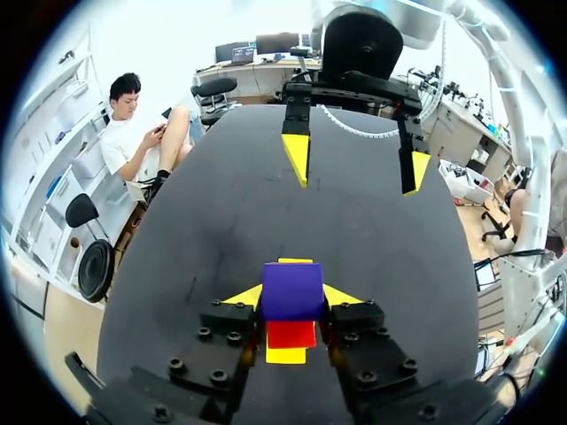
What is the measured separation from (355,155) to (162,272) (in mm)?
457

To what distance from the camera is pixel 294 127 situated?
136mm

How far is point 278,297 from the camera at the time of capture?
8.8 cm

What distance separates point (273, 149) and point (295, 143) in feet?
0.990

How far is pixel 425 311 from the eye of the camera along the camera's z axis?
200 millimetres

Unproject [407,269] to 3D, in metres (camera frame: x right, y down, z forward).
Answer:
(0.181, 0.083, 0.242)

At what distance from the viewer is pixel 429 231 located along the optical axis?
28.1 cm

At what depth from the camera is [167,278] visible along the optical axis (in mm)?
233

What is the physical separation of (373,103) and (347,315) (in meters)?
0.183

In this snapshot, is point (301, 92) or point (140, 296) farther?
point (140, 296)

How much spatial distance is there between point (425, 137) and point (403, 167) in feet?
8.997

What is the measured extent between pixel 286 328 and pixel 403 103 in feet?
0.707

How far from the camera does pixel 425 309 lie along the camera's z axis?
7.93 inches

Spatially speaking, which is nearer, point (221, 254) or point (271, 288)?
point (271, 288)

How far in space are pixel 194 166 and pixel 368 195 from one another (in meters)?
0.386

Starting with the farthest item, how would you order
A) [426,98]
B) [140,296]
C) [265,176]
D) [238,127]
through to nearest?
[426,98] > [238,127] > [265,176] > [140,296]

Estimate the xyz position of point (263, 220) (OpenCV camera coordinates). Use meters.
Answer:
(-0.046, 0.007, 0.298)

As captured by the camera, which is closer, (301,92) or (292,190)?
(301,92)

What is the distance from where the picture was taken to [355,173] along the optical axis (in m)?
0.367

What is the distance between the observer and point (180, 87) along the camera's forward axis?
5.187ft

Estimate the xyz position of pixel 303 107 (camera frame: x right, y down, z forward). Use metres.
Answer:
(0.010, -0.094, 0.141)

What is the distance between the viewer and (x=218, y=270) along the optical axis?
0.812ft

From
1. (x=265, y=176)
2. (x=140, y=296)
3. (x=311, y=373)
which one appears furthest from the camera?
(x=265, y=176)
